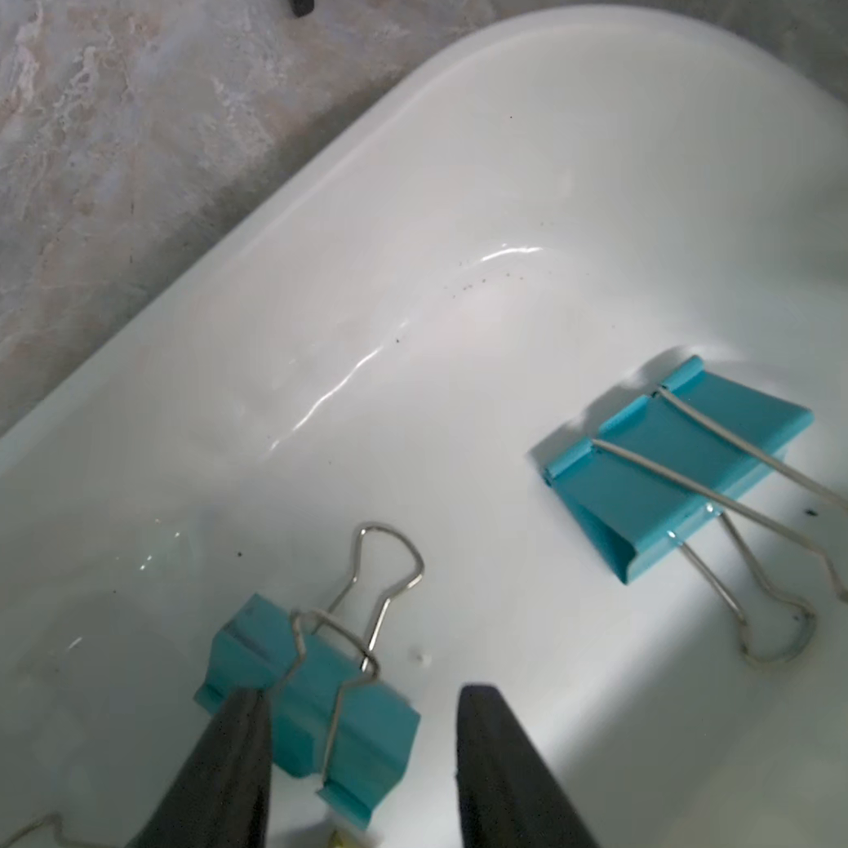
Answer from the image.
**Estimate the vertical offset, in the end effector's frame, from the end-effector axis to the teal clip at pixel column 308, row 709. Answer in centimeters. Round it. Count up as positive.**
-3

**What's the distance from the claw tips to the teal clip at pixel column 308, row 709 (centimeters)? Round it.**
4

